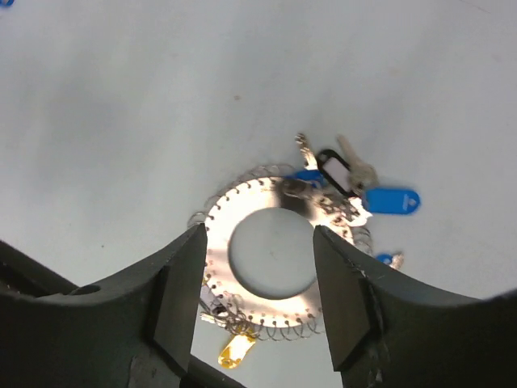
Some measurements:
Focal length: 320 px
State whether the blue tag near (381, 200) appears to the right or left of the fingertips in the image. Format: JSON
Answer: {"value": "right"}
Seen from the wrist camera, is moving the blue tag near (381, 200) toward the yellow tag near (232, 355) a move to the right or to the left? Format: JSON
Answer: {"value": "left"}
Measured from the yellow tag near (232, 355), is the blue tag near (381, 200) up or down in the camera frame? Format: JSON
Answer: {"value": "up"}
